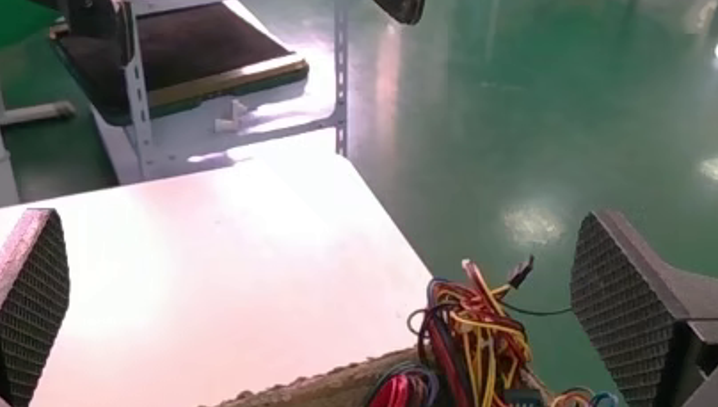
[INFO] camera range to the point at [544, 178] (m): 2.55
[INFO] the point at [374, 91] depth from viewpoint (m): 3.01
[INFO] nearer the camera, the point at [349, 333] or the point at [642, 210]: point at [349, 333]
